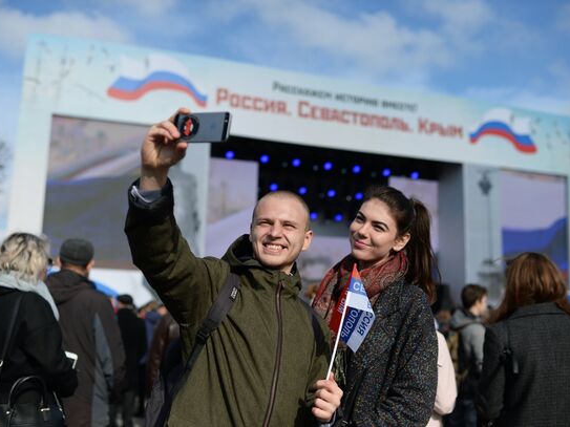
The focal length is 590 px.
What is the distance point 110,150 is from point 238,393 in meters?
13.6

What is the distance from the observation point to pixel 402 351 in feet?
6.45

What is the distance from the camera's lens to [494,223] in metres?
17.8

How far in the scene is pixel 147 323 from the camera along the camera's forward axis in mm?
8979

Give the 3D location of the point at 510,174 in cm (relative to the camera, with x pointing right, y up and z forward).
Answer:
(713, 123, 1852)

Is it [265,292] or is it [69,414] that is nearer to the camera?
[265,292]

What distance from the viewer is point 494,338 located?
116 inches

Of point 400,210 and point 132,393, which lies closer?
point 400,210

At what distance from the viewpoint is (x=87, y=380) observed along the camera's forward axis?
12.5 feet

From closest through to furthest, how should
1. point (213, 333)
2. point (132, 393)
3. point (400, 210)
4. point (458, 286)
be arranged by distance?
point (213, 333), point (400, 210), point (132, 393), point (458, 286)

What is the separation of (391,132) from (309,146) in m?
2.53

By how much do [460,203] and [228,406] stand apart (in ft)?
55.9

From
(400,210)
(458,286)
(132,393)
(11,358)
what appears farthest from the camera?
(458,286)

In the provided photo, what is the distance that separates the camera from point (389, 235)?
2298 mm

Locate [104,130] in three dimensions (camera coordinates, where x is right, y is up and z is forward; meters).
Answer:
(-4.50, 2.07, 14.57)

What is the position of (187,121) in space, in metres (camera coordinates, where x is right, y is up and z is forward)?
(-0.27, 0.25, 1.60)

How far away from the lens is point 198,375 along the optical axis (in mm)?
1774

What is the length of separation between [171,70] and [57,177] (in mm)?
3926

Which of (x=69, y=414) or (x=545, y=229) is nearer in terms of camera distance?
(x=69, y=414)

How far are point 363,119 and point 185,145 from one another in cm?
1577

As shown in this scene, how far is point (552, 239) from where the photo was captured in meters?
18.8

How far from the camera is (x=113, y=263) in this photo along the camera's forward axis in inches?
548

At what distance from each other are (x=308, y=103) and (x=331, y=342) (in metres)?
14.7
